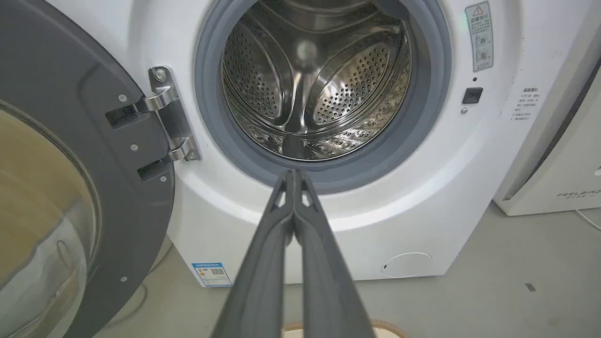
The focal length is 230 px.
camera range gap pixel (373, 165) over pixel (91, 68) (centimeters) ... 17.3
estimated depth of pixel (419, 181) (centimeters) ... 40.6
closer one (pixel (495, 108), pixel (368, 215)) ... pixel (495, 108)
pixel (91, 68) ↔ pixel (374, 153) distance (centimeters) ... 39.8
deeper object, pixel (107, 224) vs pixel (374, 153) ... pixel (374, 153)
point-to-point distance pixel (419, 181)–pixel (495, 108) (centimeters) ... 15.6
